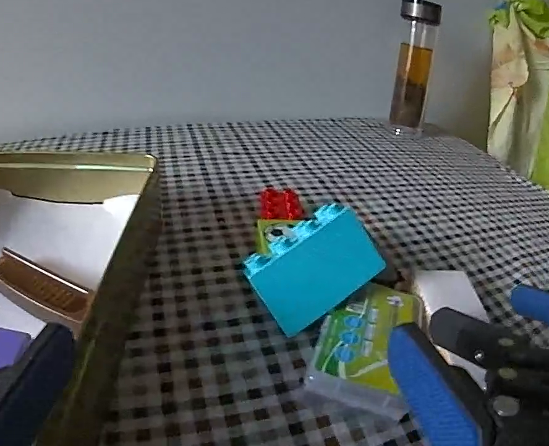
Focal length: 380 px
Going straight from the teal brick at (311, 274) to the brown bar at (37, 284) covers 5.9 inches.
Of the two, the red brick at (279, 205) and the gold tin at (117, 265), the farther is the red brick.
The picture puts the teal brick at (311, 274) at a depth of 7.2 inches.
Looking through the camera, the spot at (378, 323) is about 7.0 inches away.
